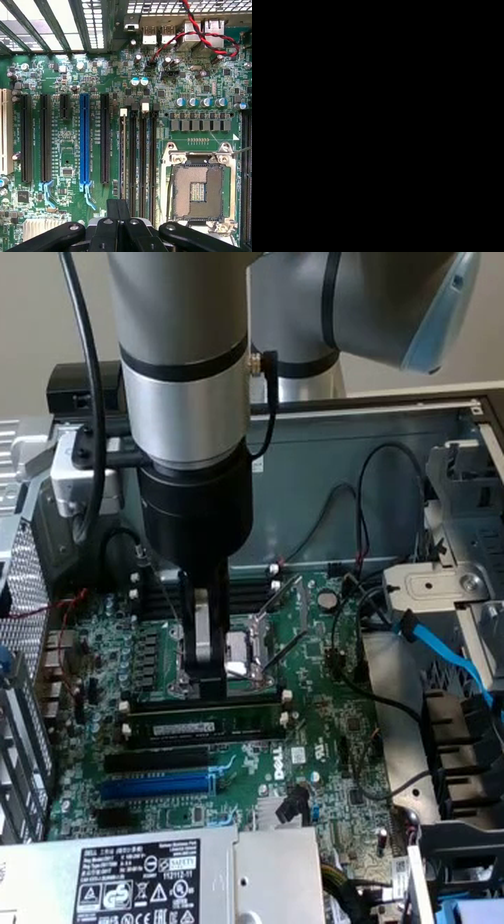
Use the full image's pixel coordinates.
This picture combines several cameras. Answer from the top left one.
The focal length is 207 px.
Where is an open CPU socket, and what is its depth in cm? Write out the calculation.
Pixel: (198, 191)
Opposite edges: (161, 192), (234, 192)
Apparent span = 234 - 161 = 73 px
True span ~ 7.6 cm
Distance = focal length * true span / apparent span = 207 * 7.6 / 73 = 21.6 cm
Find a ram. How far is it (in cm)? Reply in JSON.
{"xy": [121, 157], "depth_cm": 21.4}
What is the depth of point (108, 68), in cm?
21.5
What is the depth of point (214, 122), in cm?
20.5
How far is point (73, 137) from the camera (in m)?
0.217
